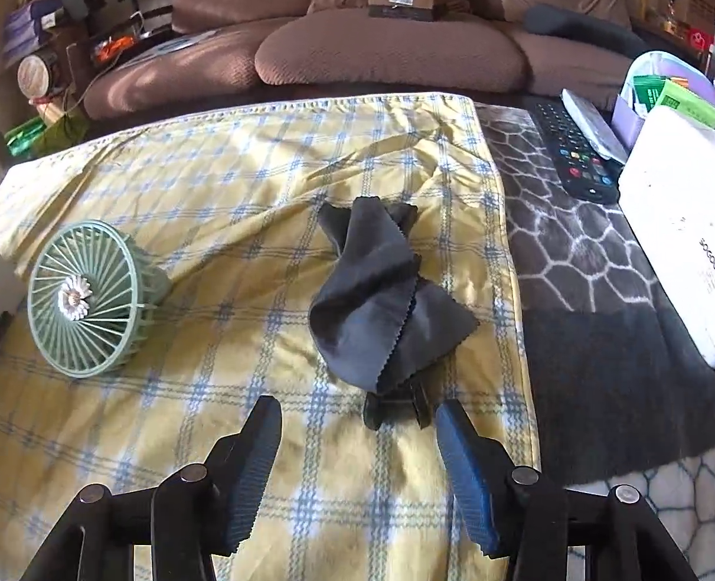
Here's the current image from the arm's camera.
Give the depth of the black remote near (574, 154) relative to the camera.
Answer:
That's 247 millimeters.
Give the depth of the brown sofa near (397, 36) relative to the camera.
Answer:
That's 669 millimeters.
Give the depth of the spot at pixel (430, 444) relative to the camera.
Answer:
That's 133 millimeters.
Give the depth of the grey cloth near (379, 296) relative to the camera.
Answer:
That's 169 millimeters.
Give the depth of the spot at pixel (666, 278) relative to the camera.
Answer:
That's 170 millimeters.
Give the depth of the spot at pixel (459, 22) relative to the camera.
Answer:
That's 703 millimeters.
